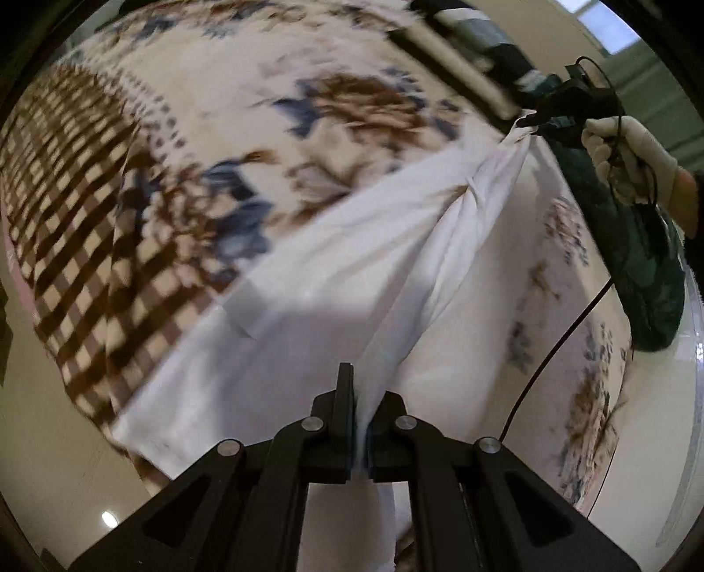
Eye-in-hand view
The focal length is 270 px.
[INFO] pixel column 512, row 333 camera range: 24.5 centimetres
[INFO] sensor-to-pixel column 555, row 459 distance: 23.9 centimetres
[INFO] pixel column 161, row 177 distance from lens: 14.1 centimetres
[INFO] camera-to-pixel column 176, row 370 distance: 12.6 centimetres
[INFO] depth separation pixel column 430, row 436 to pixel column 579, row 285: 27.9 centimetres
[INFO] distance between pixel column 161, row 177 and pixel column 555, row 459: 51.4 centimetres
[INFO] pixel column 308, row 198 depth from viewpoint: 18.0 centimetres
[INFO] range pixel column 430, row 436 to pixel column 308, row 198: 16.5 centimetres
